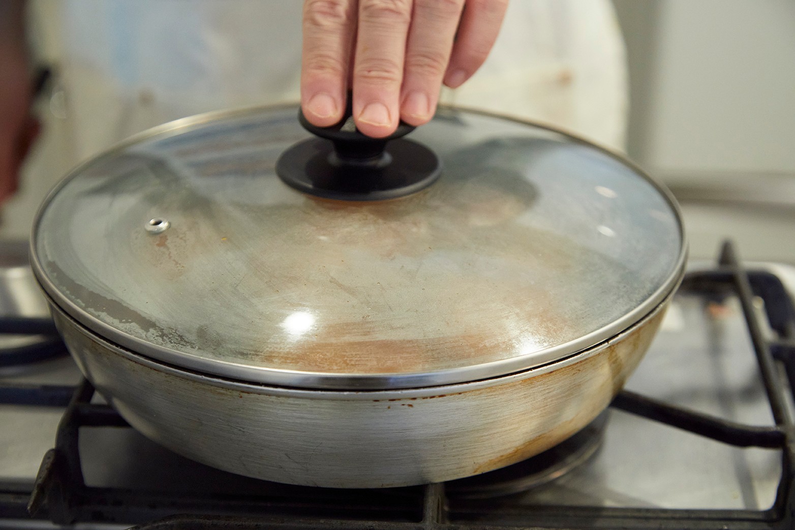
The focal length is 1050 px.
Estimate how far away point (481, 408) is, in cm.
40.8
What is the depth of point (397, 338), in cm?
40.6
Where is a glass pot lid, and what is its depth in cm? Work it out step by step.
Location: (356, 263)
Endpoints: (32, 249), (680, 254)
Apparent size = √((680 − 32)² + (254 − 249)²) = 648 px
Actual size ≈ 27.8 cm
Distance = focal length × actual size / apparent size = 1050 × 27.8 / 648 = 45.0 cm
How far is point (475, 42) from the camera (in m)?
0.544
